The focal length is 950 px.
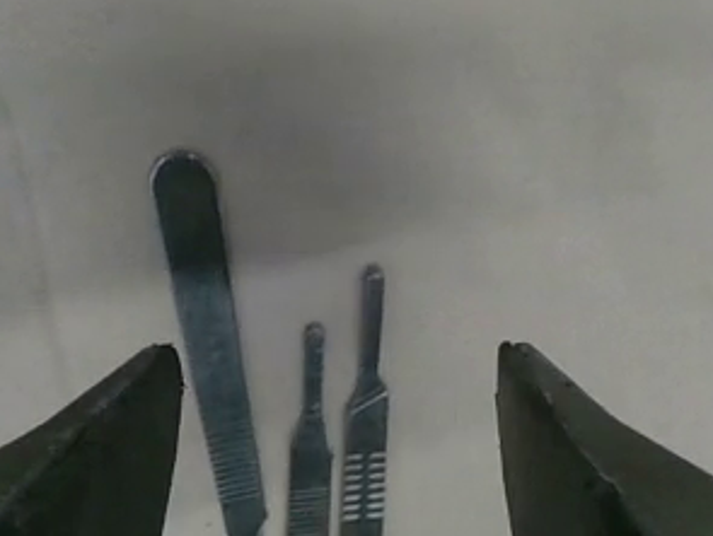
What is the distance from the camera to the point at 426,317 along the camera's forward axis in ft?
0.624

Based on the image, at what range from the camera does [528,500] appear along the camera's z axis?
122 mm

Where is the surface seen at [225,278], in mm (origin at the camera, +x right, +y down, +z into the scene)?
(-24, 2, 179)

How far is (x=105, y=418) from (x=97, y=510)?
0.037ft

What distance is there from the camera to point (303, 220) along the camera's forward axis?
17.4 cm

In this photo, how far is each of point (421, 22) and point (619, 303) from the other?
7.6 centimetres

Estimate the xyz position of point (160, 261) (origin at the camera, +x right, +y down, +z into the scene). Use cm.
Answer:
(-3.6, -0.1, 17.5)

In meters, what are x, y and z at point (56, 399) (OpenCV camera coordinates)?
(-0.059, 0.026, 0.189)

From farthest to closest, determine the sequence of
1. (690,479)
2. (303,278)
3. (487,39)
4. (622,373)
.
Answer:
1. (622,373)
2. (303,278)
3. (487,39)
4. (690,479)

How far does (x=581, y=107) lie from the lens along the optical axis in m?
0.170

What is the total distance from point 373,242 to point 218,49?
48mm

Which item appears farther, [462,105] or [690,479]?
[462,105]

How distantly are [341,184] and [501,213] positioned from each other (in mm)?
32

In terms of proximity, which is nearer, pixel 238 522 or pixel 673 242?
pixel 673 242

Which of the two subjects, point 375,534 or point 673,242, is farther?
point 375,534

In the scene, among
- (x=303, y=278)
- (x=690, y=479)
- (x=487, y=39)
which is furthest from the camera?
(x=303, y=278)

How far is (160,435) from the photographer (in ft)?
0.447

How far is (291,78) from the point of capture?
159mm

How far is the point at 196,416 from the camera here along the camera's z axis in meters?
0.196

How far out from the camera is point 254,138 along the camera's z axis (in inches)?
6.45

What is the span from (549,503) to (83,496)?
0.050 m

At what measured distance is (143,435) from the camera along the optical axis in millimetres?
126

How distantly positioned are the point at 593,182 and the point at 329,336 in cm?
6.0
